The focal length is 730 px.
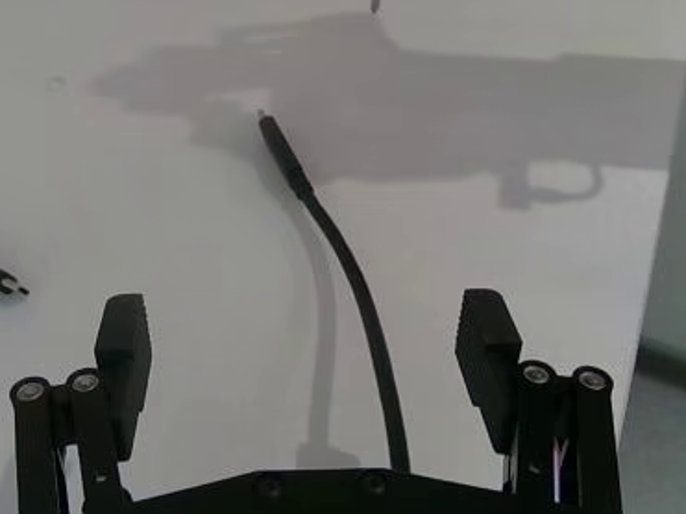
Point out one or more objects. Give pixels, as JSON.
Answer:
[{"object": "black cable", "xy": [324, 222]}]

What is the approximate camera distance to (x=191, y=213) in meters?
0.26

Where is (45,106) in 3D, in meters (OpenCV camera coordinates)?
(-0.121, -0.061, 0.285)

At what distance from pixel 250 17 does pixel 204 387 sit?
0.20 metres

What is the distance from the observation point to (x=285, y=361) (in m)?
0.23

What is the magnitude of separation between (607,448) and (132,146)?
0.680 feet

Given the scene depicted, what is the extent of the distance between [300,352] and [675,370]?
3.620ft

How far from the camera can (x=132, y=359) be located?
15.0 centimetres

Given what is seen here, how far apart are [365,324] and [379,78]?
12.6cm

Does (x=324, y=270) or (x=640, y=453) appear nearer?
(x=324, y=270)

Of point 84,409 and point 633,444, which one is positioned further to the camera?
point 633,444

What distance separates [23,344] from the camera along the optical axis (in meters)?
0.21

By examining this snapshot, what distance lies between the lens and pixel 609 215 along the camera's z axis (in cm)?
27.2

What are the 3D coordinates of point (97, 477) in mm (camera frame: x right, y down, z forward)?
(-43, 38, 123)

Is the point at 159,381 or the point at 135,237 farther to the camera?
the point at 135,237

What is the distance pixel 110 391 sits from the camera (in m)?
0.14

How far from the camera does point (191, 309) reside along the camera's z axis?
0.766 ft

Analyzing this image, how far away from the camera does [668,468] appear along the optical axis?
1086 mm
